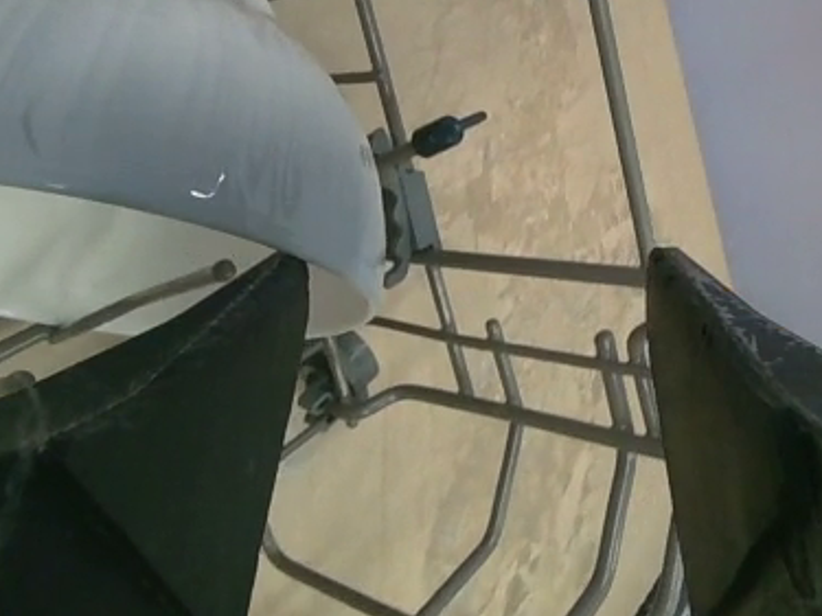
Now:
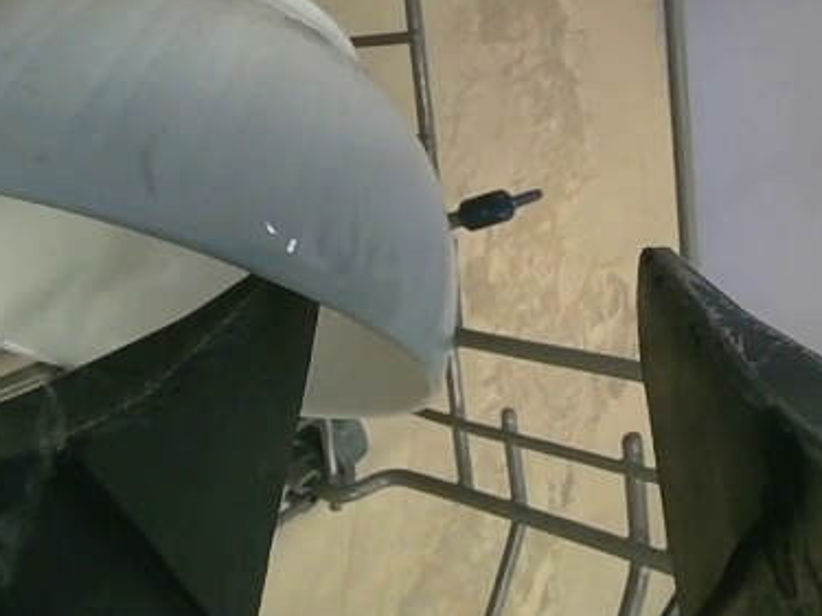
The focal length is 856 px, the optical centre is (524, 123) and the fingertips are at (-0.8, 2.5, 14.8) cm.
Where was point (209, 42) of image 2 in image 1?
[83, 10]
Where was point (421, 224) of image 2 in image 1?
[329, 157]
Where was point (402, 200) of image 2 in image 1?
[303, 137]
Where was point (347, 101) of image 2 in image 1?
[232, 50]
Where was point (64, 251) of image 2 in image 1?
[42, 216]
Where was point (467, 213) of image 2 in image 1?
[420, 142]
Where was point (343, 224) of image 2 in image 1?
[239, 165]
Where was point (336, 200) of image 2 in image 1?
[228, 144]
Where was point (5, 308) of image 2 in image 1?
out of view
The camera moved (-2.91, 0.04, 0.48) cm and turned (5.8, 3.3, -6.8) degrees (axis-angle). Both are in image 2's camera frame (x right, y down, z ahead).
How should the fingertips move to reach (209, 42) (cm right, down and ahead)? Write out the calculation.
Same point in image 1: (83, 10)
Lens distortion: small
Corrected for the turn = (83, 10) rotated by (-5.8, -3.3, 6.8) degrees = (36, 40)
Shift in x = 36 - 209 = -173 px
Pixels from centre = 36 - 524 = -488 px
Depth = (focal length * move right - pixels from centre * move ahead) / shift = (856 * (-2.91) - (-488) * 0.48) / (-173) = (-2490.96 - (-234.24)) / (-173) = -2256.72 / (-173) = 13.0 cm
Right of the camera = (x - centre x) * depth / focal length = (209 - 524) * 13.0 / 856 = -4.8 cm
Down from the camera = (y - centre y) * depth / focal length = (42 - 123) * 13.0 / 856 = -1.2 cm
Offset = (right, down, depth) - fingertips = (-4.8, -1.2, 13.0) - (-0.8, 2.5, 14.8) = (-4.0, -3.7, -1.8) cm
Is that point where the fingertips would close? no
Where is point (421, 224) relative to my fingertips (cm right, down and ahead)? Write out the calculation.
Same point in image 1: (329, 157)
Lens distortion: small
Corrected for the turn = (329, 157) rotated by (-5.8, -3.3, 6.8) degrees = (267, 218)
Shift in x = 267 - 421 = -154 px
Pixels from centre = 267 - 524 = -257 px
Depth = (focal length * move right - pixels from centre * move ahead) / shift = (856 * (-2.91) - (-257) * 0.48) / (-154) = (-2490.96 - (-123.36)) / (-154) = -2367.6 / (-154) = 15.4 cm
Right of the camera = (x - centre x) * depth / focal length = (421 - 524) * 15.4 / 856 = -1.9 cm
Down from the camera = (y - centre y) * depth / focal length = (224 - 123) * 15.4 / 856 = 1.8 cm
Offset = (right, down, depth) - fingertips = (-1.9, 1.8, 15.4) - (-0.8, 2.5, 14.8) = (-1.1, -0.7, 0.6) cm
Is that point where the fingertips would close? maybe
